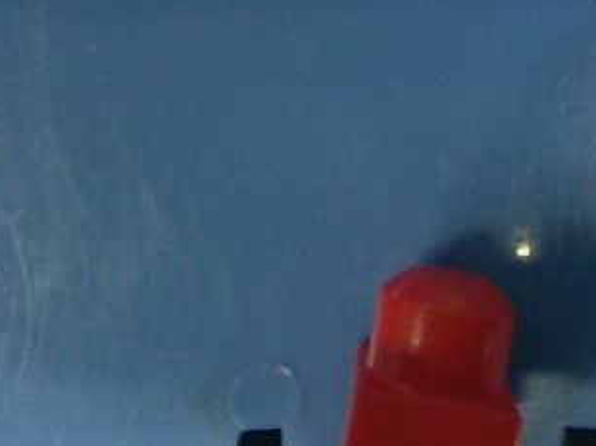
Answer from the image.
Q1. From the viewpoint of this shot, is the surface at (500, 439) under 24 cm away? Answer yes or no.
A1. yes

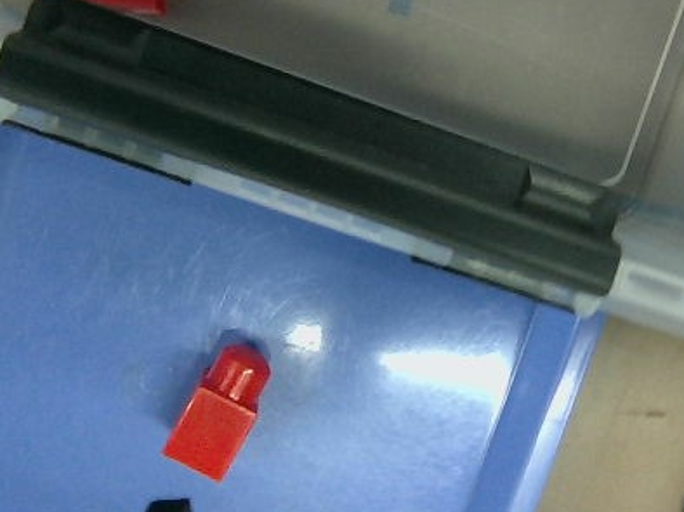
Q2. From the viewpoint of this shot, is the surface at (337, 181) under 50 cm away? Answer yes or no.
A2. yes

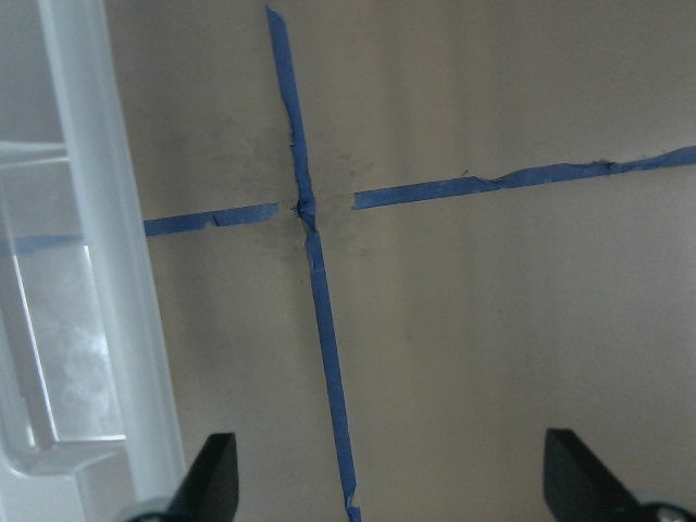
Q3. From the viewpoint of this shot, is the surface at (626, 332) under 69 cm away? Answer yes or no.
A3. yes

